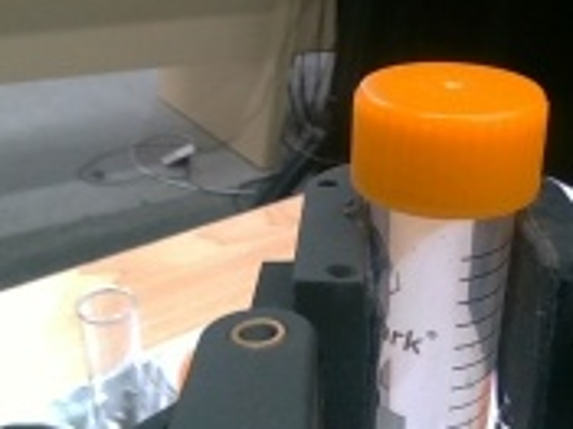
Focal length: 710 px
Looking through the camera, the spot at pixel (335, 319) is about 0.08 m away.
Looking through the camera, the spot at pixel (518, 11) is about 1.25 m away.
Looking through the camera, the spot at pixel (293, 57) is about 1.82 m away.
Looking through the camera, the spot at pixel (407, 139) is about 0.08 m away.
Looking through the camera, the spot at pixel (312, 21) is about 1.79 m away.
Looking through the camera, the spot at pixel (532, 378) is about 0.08 m away.
